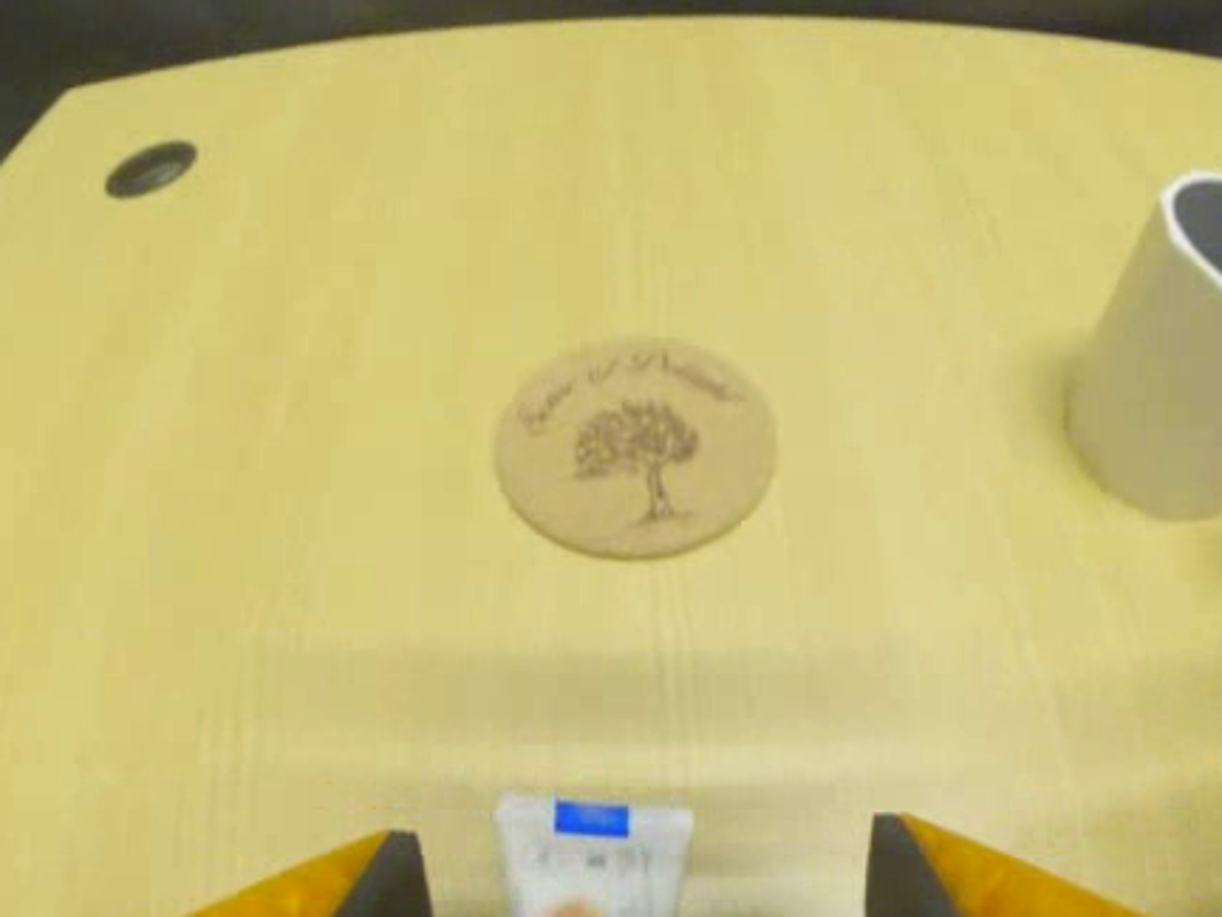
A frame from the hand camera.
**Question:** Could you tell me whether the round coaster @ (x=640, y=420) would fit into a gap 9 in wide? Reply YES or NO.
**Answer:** YES

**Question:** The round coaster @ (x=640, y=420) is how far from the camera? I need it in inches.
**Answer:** The camera is 13.1 in from the round coaster @ (x=640, y=420).

